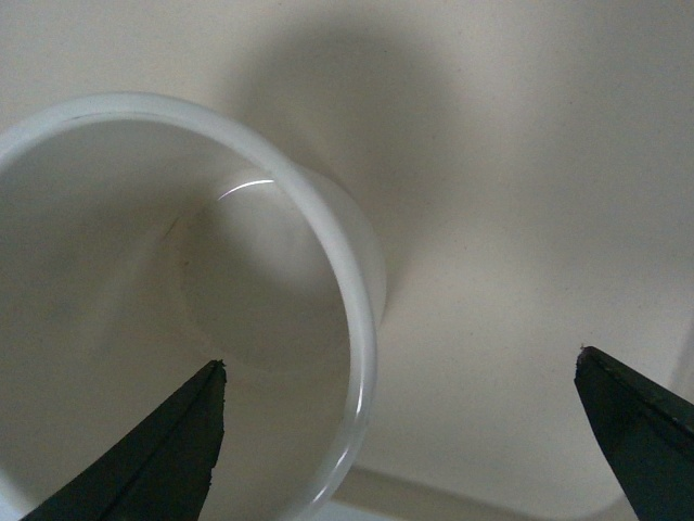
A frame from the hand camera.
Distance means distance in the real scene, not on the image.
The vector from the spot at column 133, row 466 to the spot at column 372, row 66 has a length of 14.2 cm.
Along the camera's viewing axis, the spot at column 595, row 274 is 15.4 cm out.
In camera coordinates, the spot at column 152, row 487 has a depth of 7.0 cm.
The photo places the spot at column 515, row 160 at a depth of 15.3 cm.
